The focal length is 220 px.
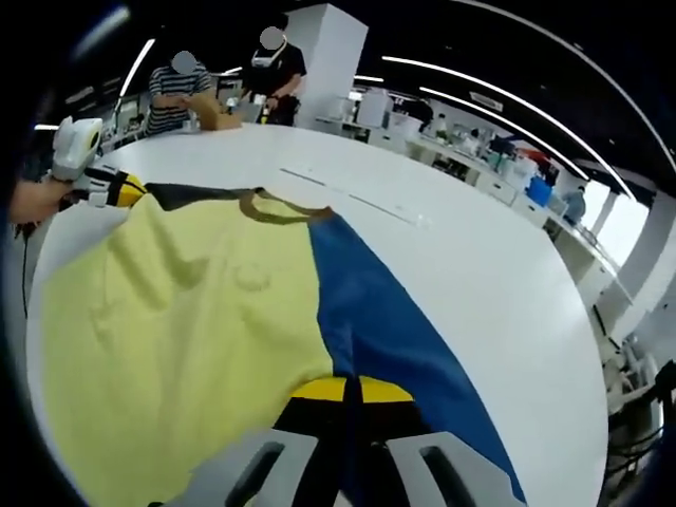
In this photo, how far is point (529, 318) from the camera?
219mm

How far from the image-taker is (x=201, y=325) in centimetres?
13.0

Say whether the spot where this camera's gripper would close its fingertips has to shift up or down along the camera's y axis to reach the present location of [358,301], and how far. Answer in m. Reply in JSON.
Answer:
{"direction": "up", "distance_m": 0.032}

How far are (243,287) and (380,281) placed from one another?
0.120 meters

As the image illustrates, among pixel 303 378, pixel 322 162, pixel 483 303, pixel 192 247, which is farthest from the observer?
pixel 322 162

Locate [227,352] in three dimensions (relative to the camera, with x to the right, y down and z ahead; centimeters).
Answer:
(-7.7, 5.1, 12.2)

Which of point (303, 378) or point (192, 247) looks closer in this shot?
point (303, 378)

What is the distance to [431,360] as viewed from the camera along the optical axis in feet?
0.458

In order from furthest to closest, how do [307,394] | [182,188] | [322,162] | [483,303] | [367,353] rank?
[322,162], [182,188], [483,303], [367,353], [307,394]

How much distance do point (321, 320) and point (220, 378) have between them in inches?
3.22

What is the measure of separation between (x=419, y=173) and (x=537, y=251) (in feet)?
1.358

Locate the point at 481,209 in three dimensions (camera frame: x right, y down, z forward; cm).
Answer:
(35.2, -16.8, 50.6)

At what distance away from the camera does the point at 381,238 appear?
0.275m

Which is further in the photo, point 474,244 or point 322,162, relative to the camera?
point 322,162

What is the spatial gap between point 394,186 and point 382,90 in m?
2.130

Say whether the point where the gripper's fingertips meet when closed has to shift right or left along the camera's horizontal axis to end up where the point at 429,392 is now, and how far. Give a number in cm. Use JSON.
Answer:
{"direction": "right", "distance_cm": 4.1}

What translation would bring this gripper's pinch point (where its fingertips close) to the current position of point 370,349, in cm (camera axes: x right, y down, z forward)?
(0.3, -0.3, 1.9)

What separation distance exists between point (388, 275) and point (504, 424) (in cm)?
17.7

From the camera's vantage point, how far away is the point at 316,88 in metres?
2.024

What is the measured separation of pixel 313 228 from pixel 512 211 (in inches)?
30.61

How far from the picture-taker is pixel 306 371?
118 mm

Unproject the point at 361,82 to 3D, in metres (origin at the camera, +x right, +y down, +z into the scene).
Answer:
(0.352, -5.141, 4.447)

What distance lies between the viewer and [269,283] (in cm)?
17.3

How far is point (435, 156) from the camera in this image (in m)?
4.025

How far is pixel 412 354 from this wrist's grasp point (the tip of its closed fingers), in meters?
0.036

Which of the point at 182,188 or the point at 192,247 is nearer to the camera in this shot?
the point at 192,247

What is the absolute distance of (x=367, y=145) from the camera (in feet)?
2.777
